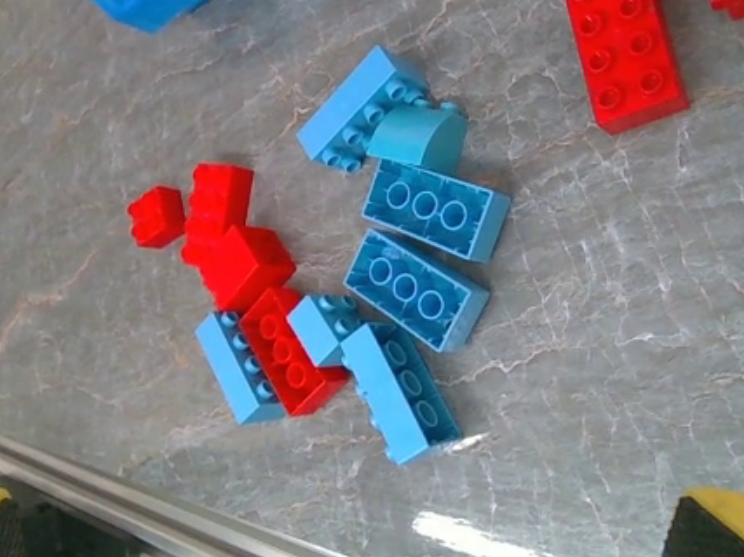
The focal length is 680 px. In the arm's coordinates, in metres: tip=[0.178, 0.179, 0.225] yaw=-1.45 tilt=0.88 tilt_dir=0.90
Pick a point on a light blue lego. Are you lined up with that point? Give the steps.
Light blue lego: pixel (424, 295)
Where the gripper would land if it went straight down: (705, 409)
Gap right in the picture ~ -0.107 m
Gap up in the picture ~ 0.047 m
Picture right, in the arm's axes = (cos(yaw), sin(yaw)) = (cos(-1.45), sin(-1.45)) = (0.121, -0.993)
Picture up, in the arm's axes = (-sin(yaw), cos(yaw)) = (0.993, 0.121)
Move = gap right * picture right + gap up * picture up = -0.107 * (0.121, -0.993) + 0.047 * (0.993, 0.121) = (0.034, 0.112) m
Target = tip + move = (0.178, 0.179) + (0.034, 0.112) = (0.212, 0.291) m
Length of the move = sqrt(0.034**2 + 0.112**2) = 0.117 m
Lined up (within 0.02 m)? 0.117 >= 0.02, so no
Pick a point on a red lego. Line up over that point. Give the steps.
Red lego: pixel (629, 63)
Where the gripper would land if it went straight down: (705, 409)
Gap right in the picture ~ -0.014 m
Gap up in the picture ~ 0.134 m
Picture right, in the arm's axes = (cos(yaw), sin(yaw)) = (cos(-1.45), sin(-1.45)) = (0.121, -0.993)
Picture up, in the arm's axes = (-sin(yaw), cos(yaw)) = (0.993, 0.121)
Move = gap right * picture right + gap up * picture up = -0.014 * (0.121, -0.993) + 0.134 * (0.993, 0.121) = (0.131, 0.030) m
Target = tip + move = (0.178, 0.179) + (0.131, 0.030) = (0.309, 0.209) m
Length of the move = sqrt(0.131**2 + 0.030**2) = 0.134 m
Lined up before the move (within 0.02 m)? 0.134 >= 0.02, so no
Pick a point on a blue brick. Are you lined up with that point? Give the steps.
Blue brick: pixel (250, 394)
Where the gripper would land if it went straight down: (705, 409)
Gap right in the picture ~ -0.211 m
Gap up in the picture ~ -0.001 m
Picture right, in the arm's axes = (cos(yaw), sin(yaw)) = (cos(-1.45), sin(-1.45)) = (0.121, -0.993)
Picture up, in the arm's axes = (-sin(yaw), cos(yaw)) = (0.993, 0.121)
Move = gap right * picture right + gap up * picture up = -0.211 * (0.121, -0.993) + (-0.001) * (0.993, 0.121) = (-0.027, 0.209) m
Target = tip + move = (0.178, 0.179) + (-0.027, 0.209) = (0.151, 0.388) m
Length of the move = sqrt((-0.027)**2 + 0.209**2) = 0.211 m
Lined up (within 0.02 m)? 0.211 >= 0.02, so no
